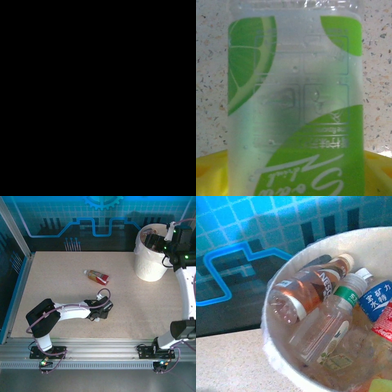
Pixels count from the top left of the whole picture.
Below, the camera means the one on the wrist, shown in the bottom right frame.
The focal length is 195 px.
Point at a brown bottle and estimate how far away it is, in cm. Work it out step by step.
Position in the image: (307, 287)
Edges: (301, 269), (324, 300)
Span in pixels = sqrt((324 - 301)^2 + (300 - 269)^2) = 39 px
Real span ≈ 5.4 cm
Depth = focal length * real span / span in pixels = 195 * 5.4 / 39 = 27.0 cm
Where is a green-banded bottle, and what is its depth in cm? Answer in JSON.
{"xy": [327, 325], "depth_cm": 28.8}
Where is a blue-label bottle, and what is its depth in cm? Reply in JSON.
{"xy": [379, 297], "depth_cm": 30.4}
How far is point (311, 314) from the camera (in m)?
0.302
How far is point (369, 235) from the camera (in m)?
0.303
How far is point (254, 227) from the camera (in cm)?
38.1
